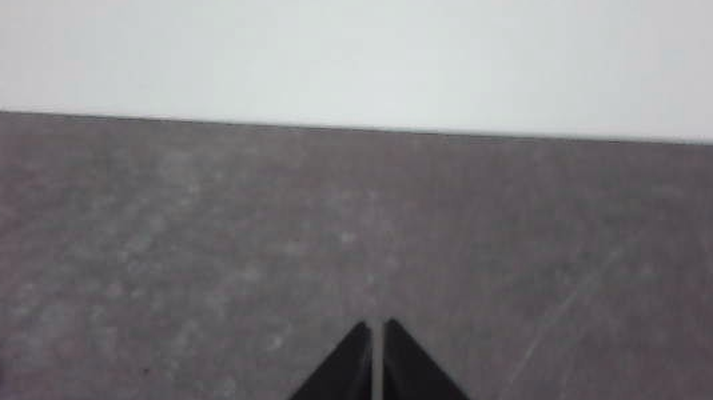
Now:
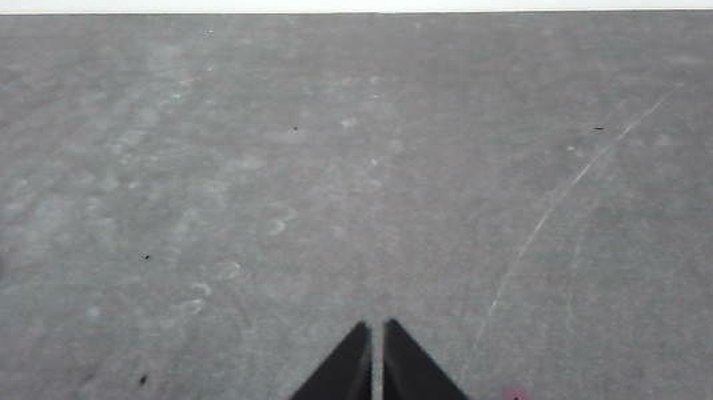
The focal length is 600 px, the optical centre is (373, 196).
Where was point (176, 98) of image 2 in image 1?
[184, 205]
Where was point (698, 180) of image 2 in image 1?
[680, 313]
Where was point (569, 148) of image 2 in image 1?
[557, 274]
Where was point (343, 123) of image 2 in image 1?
[343, 237]
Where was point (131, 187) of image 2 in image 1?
[135, 295]
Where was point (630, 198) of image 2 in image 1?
[616, 328]
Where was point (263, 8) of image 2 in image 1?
[271, 120]
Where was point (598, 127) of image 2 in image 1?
[585, 254]
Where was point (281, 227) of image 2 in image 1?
[278, 343]
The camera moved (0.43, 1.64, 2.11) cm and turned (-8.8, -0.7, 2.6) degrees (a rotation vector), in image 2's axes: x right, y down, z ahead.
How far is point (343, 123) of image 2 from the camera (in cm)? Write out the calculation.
Match in image 1: (343, 237)
Lens distortion: small
Without the rotation = (343, 237) rotated by (8.8, 0.7, -2.6) degrees = (350, 146)
Parallax in y = 146 - 123 = 23 px
Pixels from centre = 146 - 196 = -50 px
Depth = (focal length · move down - pixels from centre · move ahead) / parallax = (600 · 1.64 - (-50) · 2.11) / 23 = (984 - (-105.5)) / 23 = 1089.5 / 23 = 47.4 cm
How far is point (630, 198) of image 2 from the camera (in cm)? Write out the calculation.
Match in image 1: (616, 328)
Lens distortion: small
Without the rotation = (616, 328) rotated by (8.8, 0.7, -2.6) degrees = (623, 223)
Parallax in y = 223 - 198 = 25 px
Pixels from centre = 223 - 196 = 27 px
Depth = (focal length · move down - pixels from centre · move ahead) / parallax = (600 · 1.64 - 27 · 2.11) / 25 = (984 - 56.97) / 25 = 927.03 / 25 = 37.1 cm
